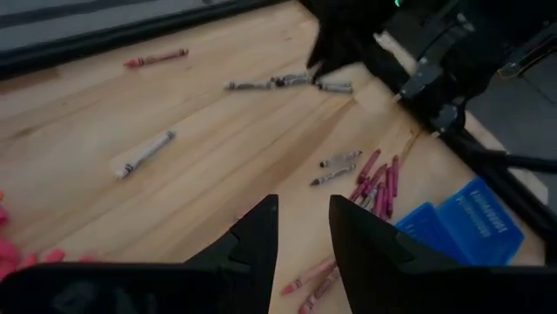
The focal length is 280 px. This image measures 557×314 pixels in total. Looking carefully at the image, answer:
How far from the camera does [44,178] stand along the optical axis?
26.7cm

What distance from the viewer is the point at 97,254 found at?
0.26 m

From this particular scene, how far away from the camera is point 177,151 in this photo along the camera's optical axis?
335 mm

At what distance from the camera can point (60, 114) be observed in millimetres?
300

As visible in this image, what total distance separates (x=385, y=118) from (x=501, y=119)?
2883 mm

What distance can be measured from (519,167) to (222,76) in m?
0.56

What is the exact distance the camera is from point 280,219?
34.8 cm

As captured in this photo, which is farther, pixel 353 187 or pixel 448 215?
pixel 448 215

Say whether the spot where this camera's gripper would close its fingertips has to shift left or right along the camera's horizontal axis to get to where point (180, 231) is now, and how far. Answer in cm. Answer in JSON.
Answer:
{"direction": "left", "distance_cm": 11.4}

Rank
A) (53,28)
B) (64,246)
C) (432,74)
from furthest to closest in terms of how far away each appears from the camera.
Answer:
(432,74), (53,28), (64,246)

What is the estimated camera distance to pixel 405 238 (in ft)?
0.23

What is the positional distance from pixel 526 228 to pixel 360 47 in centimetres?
52.7

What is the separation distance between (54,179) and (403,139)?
52.5cm

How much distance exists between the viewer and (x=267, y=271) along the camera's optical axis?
73mm

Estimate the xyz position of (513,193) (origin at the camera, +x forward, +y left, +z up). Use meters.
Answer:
(0.564, -0.471, -0.068)

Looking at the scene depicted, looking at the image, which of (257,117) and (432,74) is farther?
(432,74)

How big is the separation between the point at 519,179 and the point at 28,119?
864 millimetres

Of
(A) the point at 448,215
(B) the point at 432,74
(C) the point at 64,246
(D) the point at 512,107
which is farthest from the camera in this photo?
(D) the point at 512,107

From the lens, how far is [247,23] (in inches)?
20.01

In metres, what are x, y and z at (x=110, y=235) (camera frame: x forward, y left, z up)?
(0.267, 0.161, -0.073)

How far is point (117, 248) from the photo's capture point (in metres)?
0.26

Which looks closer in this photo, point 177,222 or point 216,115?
point 177,222

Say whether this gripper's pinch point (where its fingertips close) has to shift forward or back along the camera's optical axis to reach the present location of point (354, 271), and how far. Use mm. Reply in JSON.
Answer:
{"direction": "back", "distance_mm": 29}

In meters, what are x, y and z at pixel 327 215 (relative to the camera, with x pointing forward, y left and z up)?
(0.378, -0.064, -0.074)

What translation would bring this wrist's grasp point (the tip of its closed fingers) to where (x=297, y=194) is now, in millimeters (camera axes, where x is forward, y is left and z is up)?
(265, -12, -28)

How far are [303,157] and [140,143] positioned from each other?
213mm

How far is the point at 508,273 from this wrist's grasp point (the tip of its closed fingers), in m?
0.08
